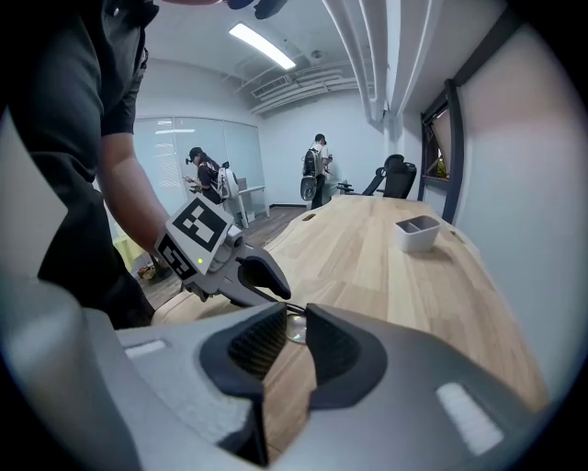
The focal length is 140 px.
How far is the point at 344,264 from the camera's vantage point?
33.3 cm

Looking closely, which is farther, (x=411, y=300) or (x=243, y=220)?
(x=243, y=220)

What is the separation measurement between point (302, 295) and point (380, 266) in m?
0.208

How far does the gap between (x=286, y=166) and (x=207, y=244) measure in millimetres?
3891

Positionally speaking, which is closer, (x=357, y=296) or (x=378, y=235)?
(x=357, y=296)

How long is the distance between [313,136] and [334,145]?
58.0cm

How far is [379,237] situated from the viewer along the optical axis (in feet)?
1.434

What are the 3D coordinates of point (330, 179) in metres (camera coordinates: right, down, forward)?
(0.855, -1.327, 3.163)

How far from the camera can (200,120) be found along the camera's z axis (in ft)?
6.508

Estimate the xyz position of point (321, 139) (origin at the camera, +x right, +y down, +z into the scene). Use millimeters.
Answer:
(583, -2128, 2705)

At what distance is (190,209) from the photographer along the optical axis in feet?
0.436

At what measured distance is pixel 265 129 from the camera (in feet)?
10.945

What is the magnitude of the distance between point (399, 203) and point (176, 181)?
10.399 ft

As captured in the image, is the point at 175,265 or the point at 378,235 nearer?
the point at 175,265

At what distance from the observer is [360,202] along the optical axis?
0.900 meters

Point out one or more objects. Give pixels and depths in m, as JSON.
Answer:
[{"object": "tray", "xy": [417, 231], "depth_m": 0.307}]

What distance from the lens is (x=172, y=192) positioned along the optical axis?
192.4 cm

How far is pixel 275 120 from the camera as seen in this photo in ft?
10.299
